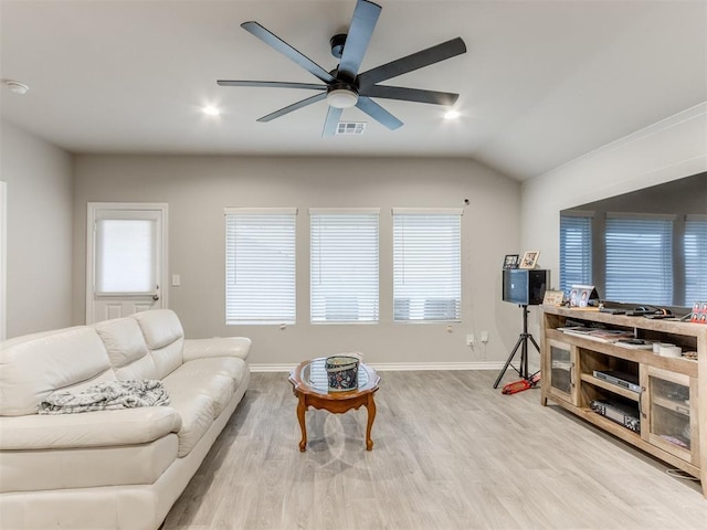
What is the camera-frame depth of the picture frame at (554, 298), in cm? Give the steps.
Edge pixels: (543, 298), (563, 298)
Actual span across the view: about 20.6 cm
Span in pixels = 563 - 543 = 20 px
Focal length: about 350 px
Depth = focal length * actual span / span in pixels = 350 * 20.6 / 20 = 360.5 cm
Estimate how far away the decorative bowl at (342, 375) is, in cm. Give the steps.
Edge pixels: (342, 354), (342, 391)
Actual span across the view: about 25.4 cm
Span in pixels = 391 - 354 = 37 px
Depth = focal length * actual span / span in pixels = 350 * 25.4 / 37 = 240.3 cm
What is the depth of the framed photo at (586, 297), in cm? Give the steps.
Edge pixels: (569, 296), (599, 296)
Actual span across the view: about 27.8 cm
Span in pixels = 599 - 569 = 30 px
Depth = focal length * actual span / span in pixels = 350 * 27.8 / 30 = 324.3 cm
